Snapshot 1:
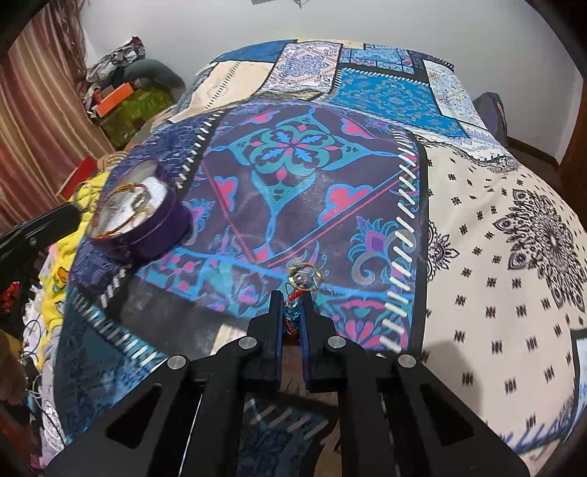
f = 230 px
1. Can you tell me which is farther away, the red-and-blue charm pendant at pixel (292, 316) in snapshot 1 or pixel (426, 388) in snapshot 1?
My answer is the red-and-blue charm pendant at pixel (292, 316) in snapshot 1.
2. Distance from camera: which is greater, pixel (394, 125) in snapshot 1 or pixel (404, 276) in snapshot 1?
It's pixel (394, 125) in snapshot 1.
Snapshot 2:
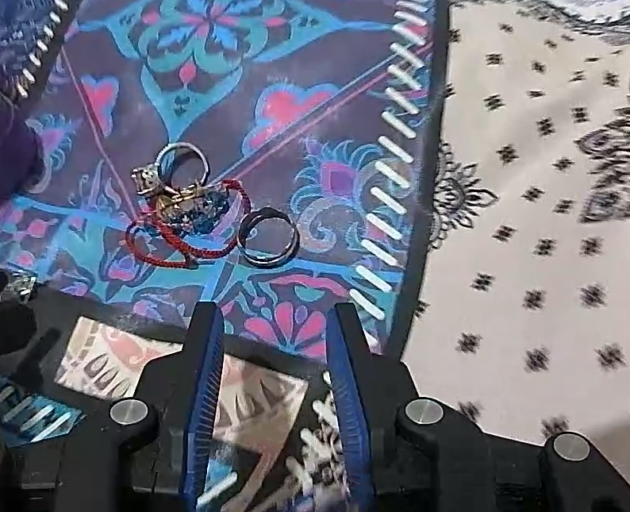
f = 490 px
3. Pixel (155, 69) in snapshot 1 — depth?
The depth is 1001mm.
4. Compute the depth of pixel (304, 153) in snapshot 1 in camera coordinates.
Somewhere near 165mm.
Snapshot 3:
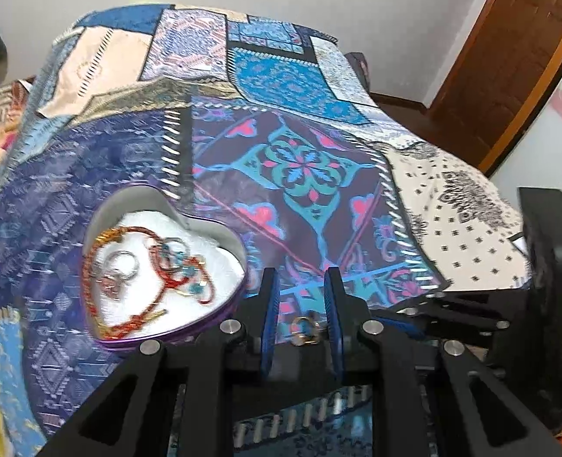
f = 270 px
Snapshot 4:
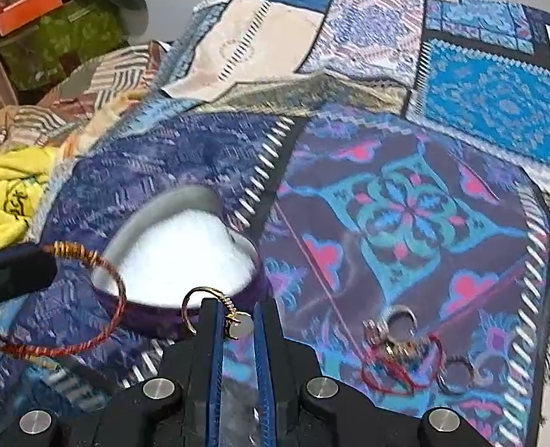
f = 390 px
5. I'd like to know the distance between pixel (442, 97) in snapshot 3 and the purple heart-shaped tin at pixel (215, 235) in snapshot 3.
Around 2267mm, point to point.
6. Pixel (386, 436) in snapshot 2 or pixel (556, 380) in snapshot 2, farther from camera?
Looks like pixel (556, 380) in snapshot 2.
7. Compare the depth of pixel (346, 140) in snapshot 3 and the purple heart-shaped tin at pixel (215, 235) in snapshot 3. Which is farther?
That's pixel (346, 140) in snapshot 3.
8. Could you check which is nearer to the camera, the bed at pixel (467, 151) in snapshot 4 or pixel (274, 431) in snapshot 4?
pixel (274, 431) in snapshot 4
